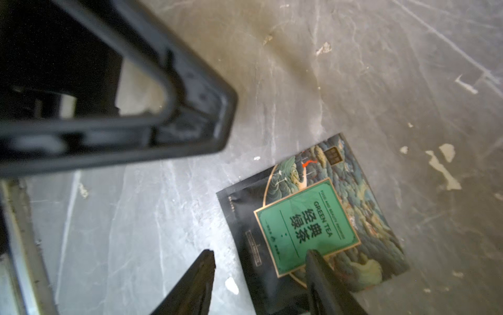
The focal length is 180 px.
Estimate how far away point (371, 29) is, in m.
0.124
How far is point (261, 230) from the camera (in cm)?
11.7
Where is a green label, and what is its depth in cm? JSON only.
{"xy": [304, 222], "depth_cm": 11.2}
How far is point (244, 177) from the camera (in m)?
0.125
